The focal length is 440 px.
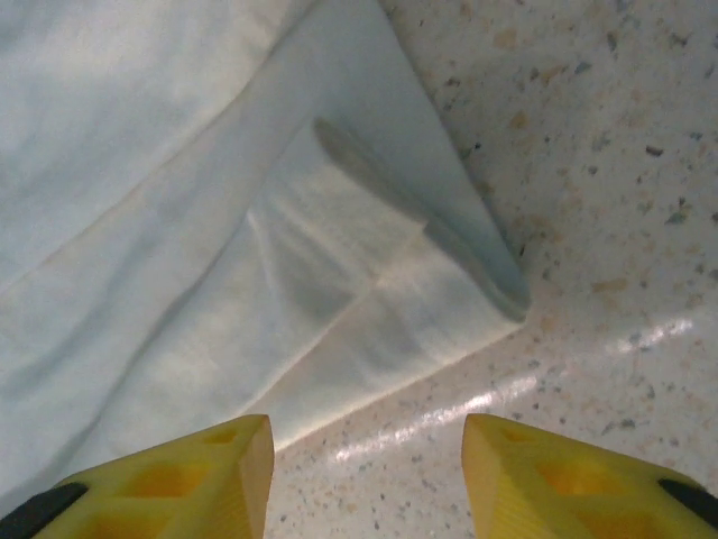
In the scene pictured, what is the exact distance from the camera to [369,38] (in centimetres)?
10.0

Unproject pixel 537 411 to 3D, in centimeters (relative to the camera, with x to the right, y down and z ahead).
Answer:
(4.8, 3.7, 11.7)

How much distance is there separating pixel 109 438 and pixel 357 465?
0.103 meters

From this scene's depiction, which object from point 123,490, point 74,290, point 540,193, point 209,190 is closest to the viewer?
point 123,490

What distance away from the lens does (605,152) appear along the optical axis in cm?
9.4

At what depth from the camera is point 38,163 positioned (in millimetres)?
139

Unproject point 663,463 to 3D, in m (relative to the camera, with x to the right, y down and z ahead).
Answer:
(0.078, 0.049, 0.112)

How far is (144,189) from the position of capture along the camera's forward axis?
0.428ft

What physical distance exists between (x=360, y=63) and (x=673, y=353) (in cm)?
10.0

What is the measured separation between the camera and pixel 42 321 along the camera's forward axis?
6.36 inches

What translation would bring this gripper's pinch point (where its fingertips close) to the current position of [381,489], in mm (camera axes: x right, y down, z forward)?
(5, 35, 48)

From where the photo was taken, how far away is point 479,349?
0.117m

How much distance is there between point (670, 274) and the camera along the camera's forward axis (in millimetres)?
98

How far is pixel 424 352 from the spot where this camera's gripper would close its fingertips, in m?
0.035

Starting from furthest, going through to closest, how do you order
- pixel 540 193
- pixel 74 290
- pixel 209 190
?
pixel 74 290 → pixel 209 190 → pixel 540 193

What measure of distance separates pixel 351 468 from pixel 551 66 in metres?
0.126

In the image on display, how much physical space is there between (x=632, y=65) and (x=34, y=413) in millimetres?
235

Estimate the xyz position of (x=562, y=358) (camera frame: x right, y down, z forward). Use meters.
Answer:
(0.051, 0.021, 0.111)

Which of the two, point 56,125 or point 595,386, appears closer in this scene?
point 595,386

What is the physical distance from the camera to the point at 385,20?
9.8cm

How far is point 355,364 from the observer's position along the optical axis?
129 mm

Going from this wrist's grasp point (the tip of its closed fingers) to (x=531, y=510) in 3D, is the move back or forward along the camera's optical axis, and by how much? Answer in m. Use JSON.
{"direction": "back", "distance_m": 0.035}

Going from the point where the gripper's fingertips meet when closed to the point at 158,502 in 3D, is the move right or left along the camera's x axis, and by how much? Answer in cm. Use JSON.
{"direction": "left", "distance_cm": 2.9}

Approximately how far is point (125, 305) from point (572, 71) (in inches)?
5.75

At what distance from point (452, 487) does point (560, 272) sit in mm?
74

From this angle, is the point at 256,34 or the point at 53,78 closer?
the point at 256,34
